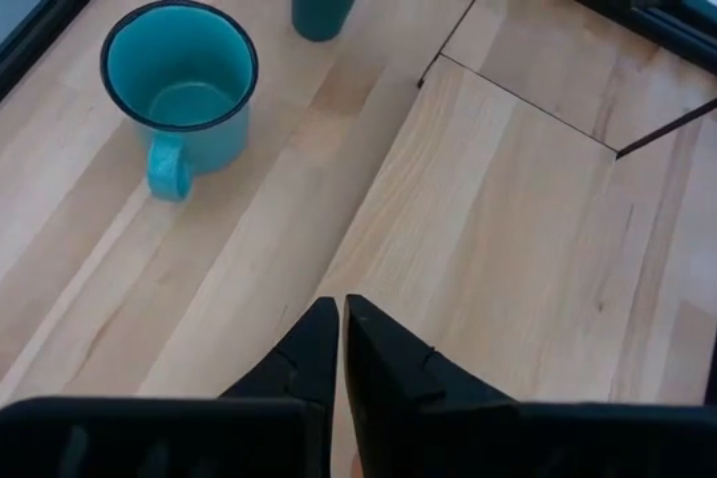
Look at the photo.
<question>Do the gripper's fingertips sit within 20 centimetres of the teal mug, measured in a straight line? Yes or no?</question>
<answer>No.</answer>
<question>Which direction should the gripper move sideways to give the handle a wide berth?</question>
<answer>right</answer>
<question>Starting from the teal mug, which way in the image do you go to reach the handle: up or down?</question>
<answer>down</answer>
